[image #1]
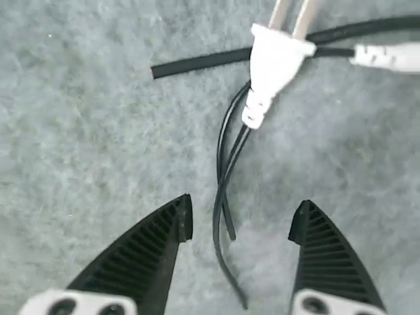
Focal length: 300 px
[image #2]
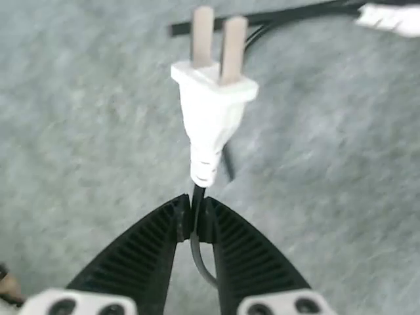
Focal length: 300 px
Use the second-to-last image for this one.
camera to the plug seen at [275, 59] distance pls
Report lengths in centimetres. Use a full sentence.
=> The plug seen at [275, 59] sits 12.5cm from the camera.
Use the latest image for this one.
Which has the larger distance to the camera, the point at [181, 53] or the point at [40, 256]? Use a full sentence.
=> In terms of distance to the camera, between the point at [181, 53] and the point at [40, 256] the larger belongs to the point at [40, 256].
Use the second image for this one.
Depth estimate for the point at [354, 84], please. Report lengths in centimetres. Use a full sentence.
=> In camera coordinates, the point at [354, 84] has a depth of 15.0cm.
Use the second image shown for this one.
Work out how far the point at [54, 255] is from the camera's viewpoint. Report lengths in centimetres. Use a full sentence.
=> The z-distance from the camera to the point at [54, 255] is 21.7cm.
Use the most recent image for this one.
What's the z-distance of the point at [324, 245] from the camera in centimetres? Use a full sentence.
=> The point at [324, 245] is at a depth of 20.0cm.
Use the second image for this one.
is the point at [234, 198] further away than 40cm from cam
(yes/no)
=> No
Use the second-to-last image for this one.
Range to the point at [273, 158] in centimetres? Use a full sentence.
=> The point at [273, 158] has a depth from the camera of 15.5cm.
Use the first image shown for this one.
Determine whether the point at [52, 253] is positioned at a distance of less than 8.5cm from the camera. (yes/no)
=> No
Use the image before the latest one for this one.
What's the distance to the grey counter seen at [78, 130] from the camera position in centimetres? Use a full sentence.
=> The camera sees the grey counter seen at [78, 130] at a depth of 14.7cm.
